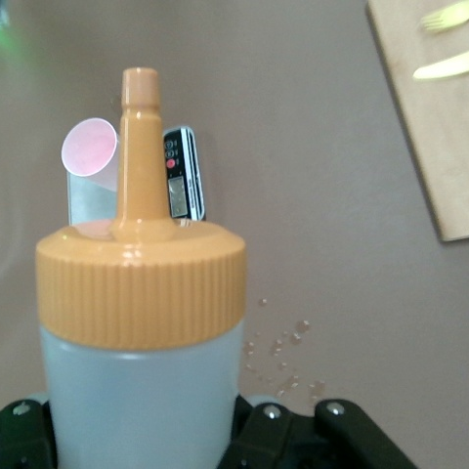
Operator: I need to point straight at the pink cup. How much left/right, how much up/down? Give it in inches. Round it. Don't use digits.
Robot: Four inches to the left, then five inches up
Operator: Current distance from fingertips to the bottle? Give it in inches. Round it. Don't use digits.
Robot: Four inches
Operator: If the hand keeps moving straight where it points, how far until the fingertips are level with the pink cup? Give it in inches. Round it. Don't use digits.
Robot: Twelve inches
